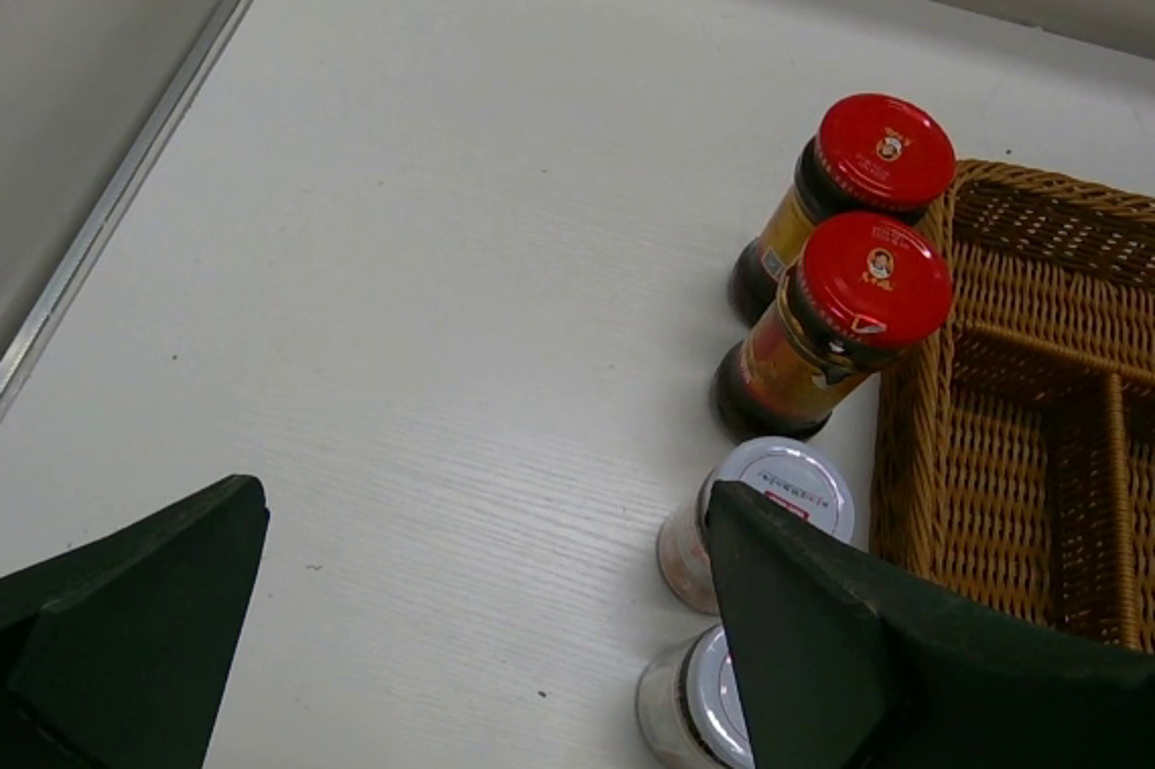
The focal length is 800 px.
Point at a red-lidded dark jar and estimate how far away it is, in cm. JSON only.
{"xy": [879, 155], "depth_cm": 36.5}
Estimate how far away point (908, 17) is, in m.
0.609
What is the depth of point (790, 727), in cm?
10.5
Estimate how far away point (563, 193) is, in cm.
50.5
